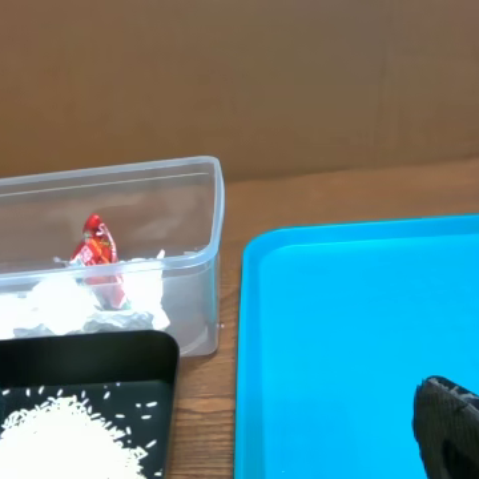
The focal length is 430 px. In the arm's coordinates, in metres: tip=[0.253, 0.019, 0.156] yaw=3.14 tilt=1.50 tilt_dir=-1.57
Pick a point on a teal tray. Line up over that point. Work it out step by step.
Teal tray: at (422, 306)
Going straight down, the gripper lands: below the picture
Error right in the picture: about 0.154 m
Error up in the picture: about 0.206 m
Picture right, in the arm's axes = (cos(yaw), sin(yaw)) = (cos(3.14), sin(3.14)) = (-1.000, 0.002)
Picture up, in the arm's axes = (-sin(yaw), cos(yaw)) = (-0.002, -1.000)
Move = error right * picture right + error up * picture up = 0.154 * (-1.000, 0.002) + 0.206 * (-0.002, -1.000) = (-0.154, -0.206) m
Goal = tip + move = (0.253, 0.019) + (-0.154, -0.206) = (0.099, -0.187) m
Length of the move = sqrt((-0.154)^2 + (-0.206)^2) = 0.257 m
Lined up to begin with (within 0.02 m)? 0.257 >= 0.02, so no
